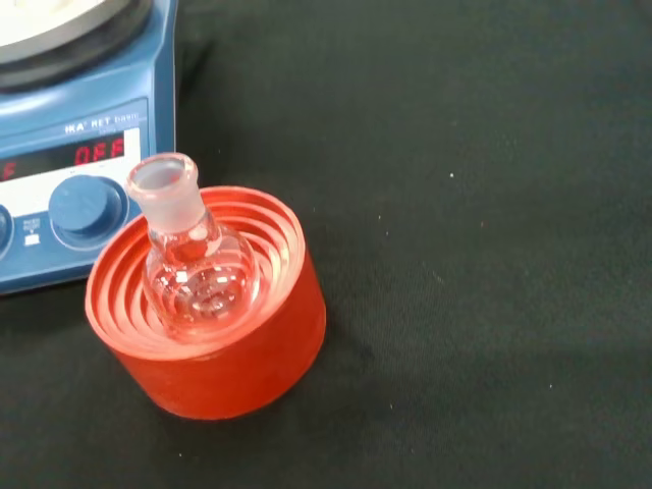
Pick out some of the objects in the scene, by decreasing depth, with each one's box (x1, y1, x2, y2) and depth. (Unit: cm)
1. blue hotplate stirrer: [0, 0, 177, 294]; 35.2 cm
2. clear glass flask: [126, 154, 260, 341]; 25.3 cm
3. red flask stand: [86, 187, 326, 420]; 24.4 cm

